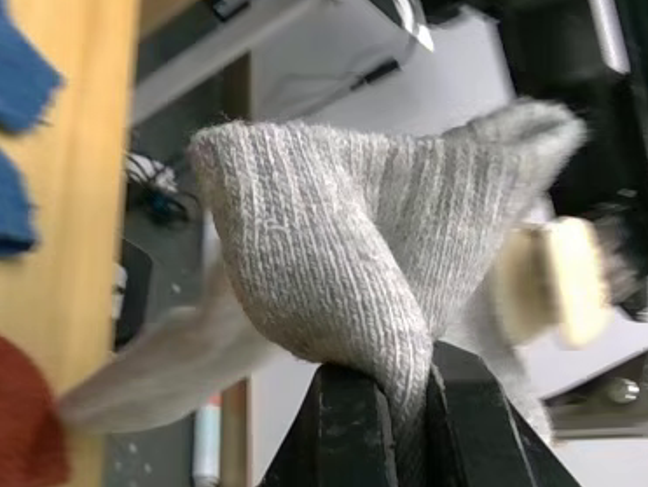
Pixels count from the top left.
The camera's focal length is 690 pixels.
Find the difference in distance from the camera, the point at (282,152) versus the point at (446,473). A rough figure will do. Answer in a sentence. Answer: The point at (282,152) is farther by 3 cm.
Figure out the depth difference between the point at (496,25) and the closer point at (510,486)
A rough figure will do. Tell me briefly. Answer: By about 9 cm.
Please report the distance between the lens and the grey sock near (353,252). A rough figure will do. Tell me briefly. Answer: Roughly 9 cm.
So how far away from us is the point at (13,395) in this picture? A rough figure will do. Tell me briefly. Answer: Approximately 26 cm.
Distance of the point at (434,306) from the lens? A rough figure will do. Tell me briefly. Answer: Somewhere near 10 cm.
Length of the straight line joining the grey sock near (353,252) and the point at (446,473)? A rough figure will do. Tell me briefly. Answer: Best guess: 3 cm.
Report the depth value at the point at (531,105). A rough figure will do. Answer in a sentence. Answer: I'd say 11 cm.
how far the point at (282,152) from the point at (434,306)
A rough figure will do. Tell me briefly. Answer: Roughly 3 cm in a straight line.
